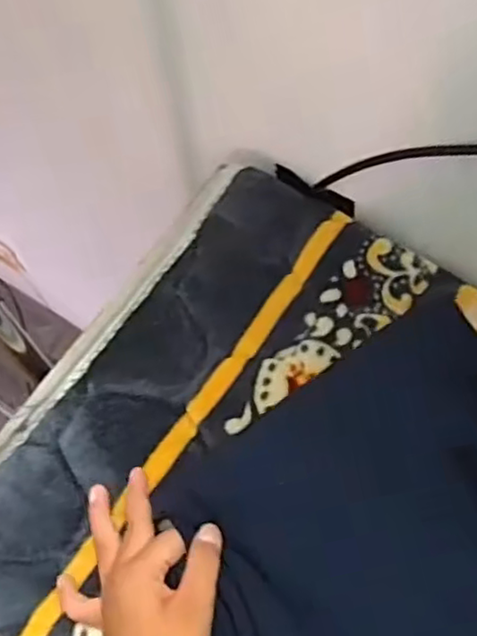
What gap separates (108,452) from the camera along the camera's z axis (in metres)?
0.448

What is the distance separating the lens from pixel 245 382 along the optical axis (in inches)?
18.45

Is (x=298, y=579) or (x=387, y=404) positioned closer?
(x=298, y=579)

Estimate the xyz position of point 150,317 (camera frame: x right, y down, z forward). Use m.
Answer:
(-0.065, 0.003, 0.503)

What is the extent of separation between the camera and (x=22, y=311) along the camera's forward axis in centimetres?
143.2

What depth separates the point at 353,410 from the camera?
37.9cm

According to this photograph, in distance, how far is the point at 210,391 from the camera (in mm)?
469

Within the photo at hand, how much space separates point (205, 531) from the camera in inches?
14.84

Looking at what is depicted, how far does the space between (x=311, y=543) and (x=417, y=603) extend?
2.72 inches

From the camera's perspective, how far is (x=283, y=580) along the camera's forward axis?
33.6 cm

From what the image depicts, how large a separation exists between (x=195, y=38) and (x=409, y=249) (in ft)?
0.750

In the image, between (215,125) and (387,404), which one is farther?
(215,125)

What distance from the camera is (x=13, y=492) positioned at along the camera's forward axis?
439mm

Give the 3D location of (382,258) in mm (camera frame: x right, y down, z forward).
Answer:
(115, -44, 510)

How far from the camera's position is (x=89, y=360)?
0.492m

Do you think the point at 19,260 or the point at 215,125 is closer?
the point at 215,125

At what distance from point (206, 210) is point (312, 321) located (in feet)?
0.435

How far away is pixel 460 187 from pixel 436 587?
30.2 cm

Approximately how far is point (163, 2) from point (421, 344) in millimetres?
319

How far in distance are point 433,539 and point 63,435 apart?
26.6 centimetres

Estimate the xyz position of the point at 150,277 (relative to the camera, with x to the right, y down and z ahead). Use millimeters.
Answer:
(-67, -28, 521)

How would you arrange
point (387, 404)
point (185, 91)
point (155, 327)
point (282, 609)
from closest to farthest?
point (282, 609) < point (387, 404) < point (155, 327) < point (185, 91)

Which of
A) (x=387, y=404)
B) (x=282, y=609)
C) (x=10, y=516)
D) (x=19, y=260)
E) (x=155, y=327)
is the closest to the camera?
(x=282, y=609)
